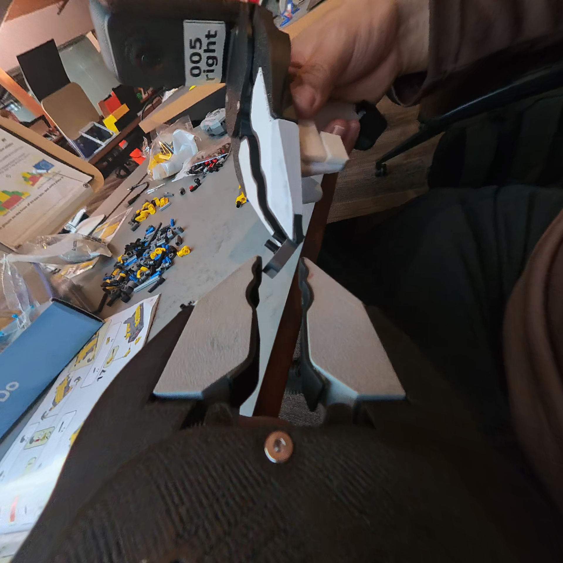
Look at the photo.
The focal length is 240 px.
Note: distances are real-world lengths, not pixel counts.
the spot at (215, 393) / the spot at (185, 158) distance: 0.580 meters.
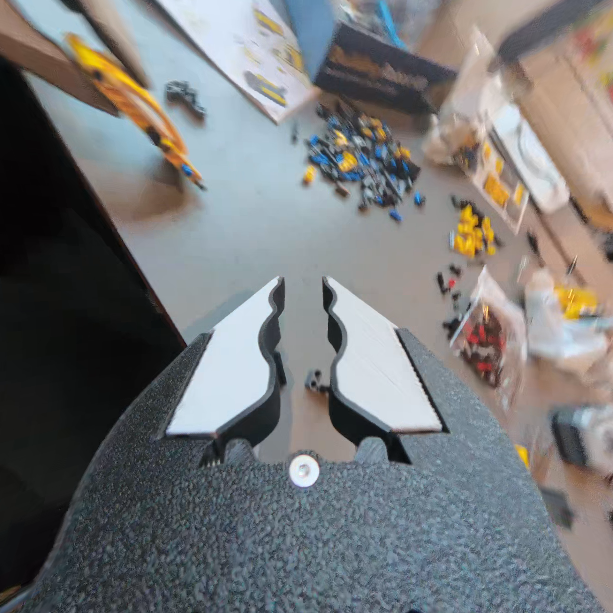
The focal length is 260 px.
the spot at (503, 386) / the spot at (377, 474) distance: 0.297 meters.
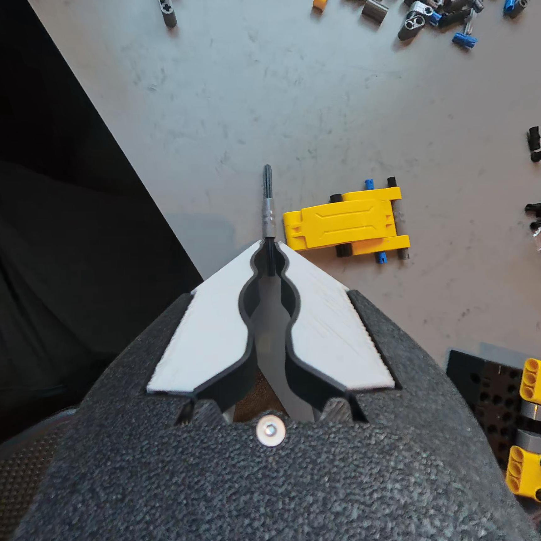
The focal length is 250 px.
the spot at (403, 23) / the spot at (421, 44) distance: 0.019 meters.
